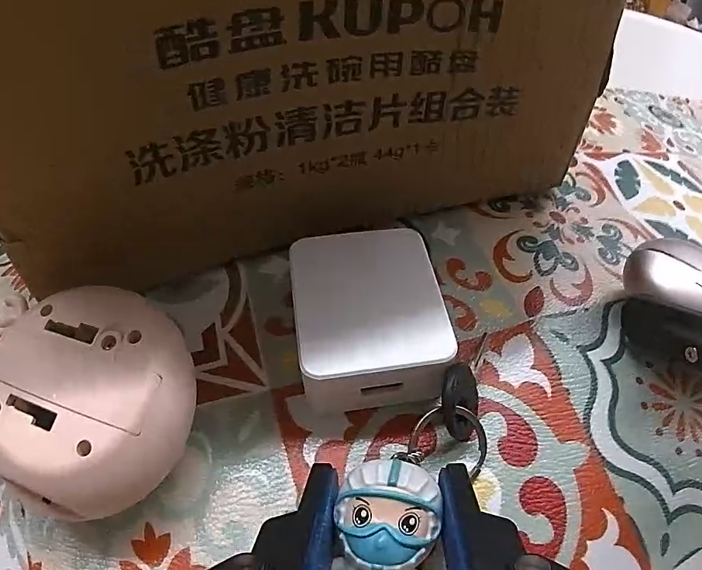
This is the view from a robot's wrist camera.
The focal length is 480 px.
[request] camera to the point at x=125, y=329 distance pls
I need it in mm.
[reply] 118
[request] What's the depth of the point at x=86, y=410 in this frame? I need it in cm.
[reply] 10.2
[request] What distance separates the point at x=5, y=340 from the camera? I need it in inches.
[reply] 4.4
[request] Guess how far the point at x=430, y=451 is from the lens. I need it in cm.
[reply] 12.9
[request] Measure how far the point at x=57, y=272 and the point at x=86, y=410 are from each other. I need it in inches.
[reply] 2.4
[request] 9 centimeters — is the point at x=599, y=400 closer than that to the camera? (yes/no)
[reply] no
